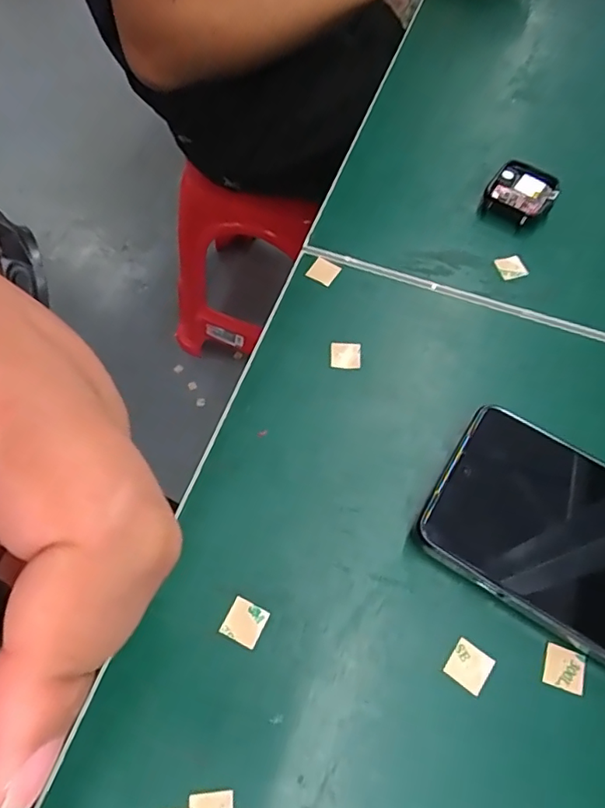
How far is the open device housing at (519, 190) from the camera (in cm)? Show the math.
Edge pixels: (489, 181), (551, 208)
Actual size ≈ 4.2 cm
Apparent size = √((551 - 489)² + (208 - 181)²) = 68 px
Focal length ≈ 550 px
Distance = focal length · actual size / apparent size = 550 · 4.2 / 68 = 34.0 cm
